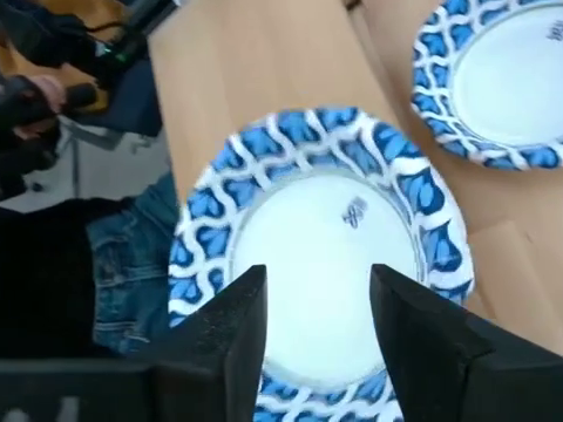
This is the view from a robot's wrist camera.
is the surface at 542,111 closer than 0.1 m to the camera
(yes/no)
no
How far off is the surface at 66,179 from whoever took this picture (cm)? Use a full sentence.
The surface at 66,179 sits 227.7 cm from the camera.
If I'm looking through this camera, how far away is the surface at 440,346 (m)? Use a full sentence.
The surface at 440,346 is at a depth of 0.067 m.
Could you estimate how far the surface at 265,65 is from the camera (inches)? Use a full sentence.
Along the camera's viewing axis, the surface at 265,65 is 12.3 in out.
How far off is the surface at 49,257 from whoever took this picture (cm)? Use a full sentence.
The range from the camera to the surface at 49,257 is 54.4 cm.
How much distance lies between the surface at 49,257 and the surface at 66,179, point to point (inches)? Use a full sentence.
The actual distance between the surface at 49,257 and the surface at 66,179 is close to 78.5 in.
